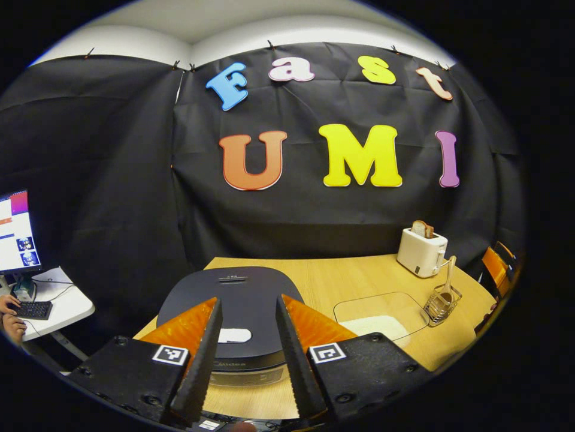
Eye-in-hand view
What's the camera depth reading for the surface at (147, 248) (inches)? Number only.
28.2
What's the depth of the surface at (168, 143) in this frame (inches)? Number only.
30.3
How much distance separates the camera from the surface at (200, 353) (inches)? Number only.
2.3
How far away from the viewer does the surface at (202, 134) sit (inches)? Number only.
31.4
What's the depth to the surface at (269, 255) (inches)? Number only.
32.3
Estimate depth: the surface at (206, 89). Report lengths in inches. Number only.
29.3
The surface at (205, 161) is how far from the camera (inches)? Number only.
31.8
